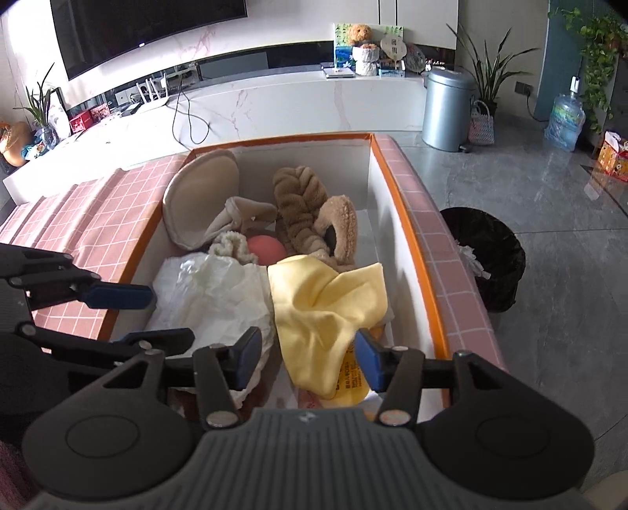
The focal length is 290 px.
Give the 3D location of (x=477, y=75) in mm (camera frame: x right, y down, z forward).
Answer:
(937, -1057, 1200)

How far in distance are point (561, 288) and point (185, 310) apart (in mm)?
1043

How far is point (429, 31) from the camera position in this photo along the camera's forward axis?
1.133m

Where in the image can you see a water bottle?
(565, 122)

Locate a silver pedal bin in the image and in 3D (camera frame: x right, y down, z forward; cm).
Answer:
(448, 110), at (62.2, -69.8, 110.0)

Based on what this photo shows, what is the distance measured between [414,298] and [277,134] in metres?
1.428

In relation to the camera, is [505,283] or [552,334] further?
[552,334]

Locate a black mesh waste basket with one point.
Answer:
(495,255)

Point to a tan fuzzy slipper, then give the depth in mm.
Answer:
[342,224], 233 mm

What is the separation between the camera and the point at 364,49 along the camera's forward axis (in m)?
1.137

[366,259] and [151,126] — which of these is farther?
[151,126]

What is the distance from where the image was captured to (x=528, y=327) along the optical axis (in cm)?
64.4

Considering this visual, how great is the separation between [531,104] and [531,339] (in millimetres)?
1776

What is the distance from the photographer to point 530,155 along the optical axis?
1236 millimetres

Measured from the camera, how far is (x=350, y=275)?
0.186m

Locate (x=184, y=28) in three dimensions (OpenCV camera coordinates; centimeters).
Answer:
(-63.5, -118.5, 101.8)

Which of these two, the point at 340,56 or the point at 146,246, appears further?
the point at 340,56

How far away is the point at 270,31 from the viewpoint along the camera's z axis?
3.848 ft

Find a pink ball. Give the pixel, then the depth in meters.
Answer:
[265,249], 0.265 meters

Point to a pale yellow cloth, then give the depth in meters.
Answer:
(326,302), 0.184 meters

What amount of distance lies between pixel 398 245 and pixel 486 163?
1.318 metres

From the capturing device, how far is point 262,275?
217 mm

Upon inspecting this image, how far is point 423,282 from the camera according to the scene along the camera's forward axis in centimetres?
16.3
